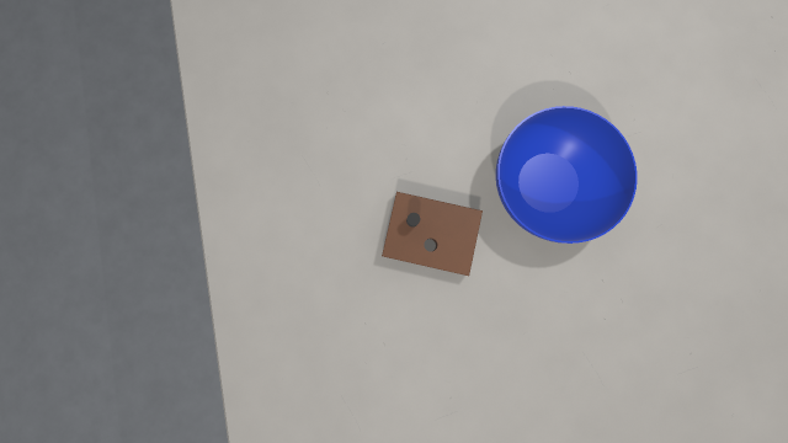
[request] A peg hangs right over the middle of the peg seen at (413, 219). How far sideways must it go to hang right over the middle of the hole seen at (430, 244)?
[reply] 2cm
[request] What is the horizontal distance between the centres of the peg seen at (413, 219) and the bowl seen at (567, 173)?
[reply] 10cm
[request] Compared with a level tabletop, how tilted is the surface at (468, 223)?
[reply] 0 degrees
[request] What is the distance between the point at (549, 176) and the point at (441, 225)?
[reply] 9cm
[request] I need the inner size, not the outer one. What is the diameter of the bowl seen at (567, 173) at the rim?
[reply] 9cm
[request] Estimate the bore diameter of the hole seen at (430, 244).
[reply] 1cm
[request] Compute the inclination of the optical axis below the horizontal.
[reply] 85 degrees
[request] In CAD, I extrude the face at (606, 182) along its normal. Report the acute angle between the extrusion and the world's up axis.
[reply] 46 degrees
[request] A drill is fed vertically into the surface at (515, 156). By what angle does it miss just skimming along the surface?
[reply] 52 degrees
